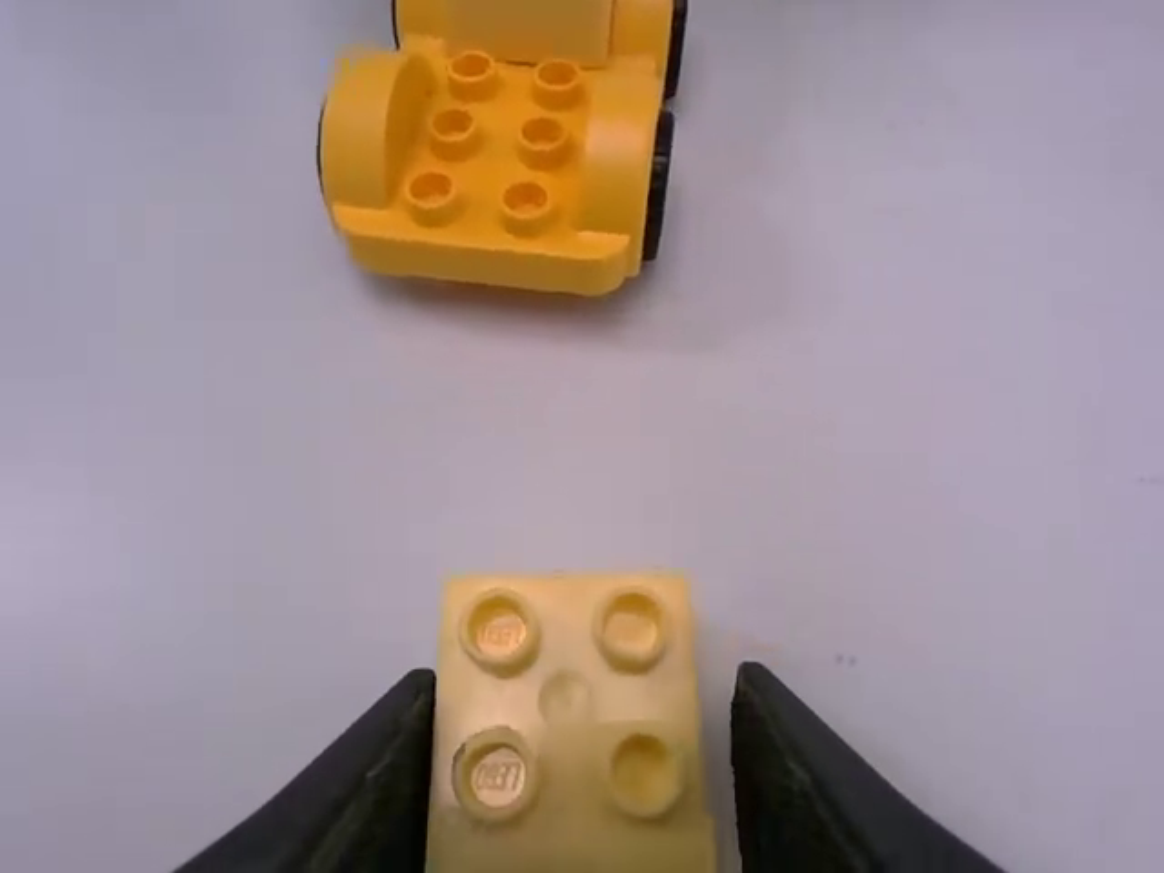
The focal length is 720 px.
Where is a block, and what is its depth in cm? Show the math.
Location: (568, 759)
Edge pixels: (435, 722), (699, 722)
Size in pixels = 699 - 435 = 264 px
Real size ≈ 3.1 cm
Distance from the camera = focal length · real size / size in pixels = 720 · 3.1 / 264 = 8.5 cm
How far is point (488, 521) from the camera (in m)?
0.12
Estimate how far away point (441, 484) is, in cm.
12.0
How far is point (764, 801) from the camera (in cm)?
7.8
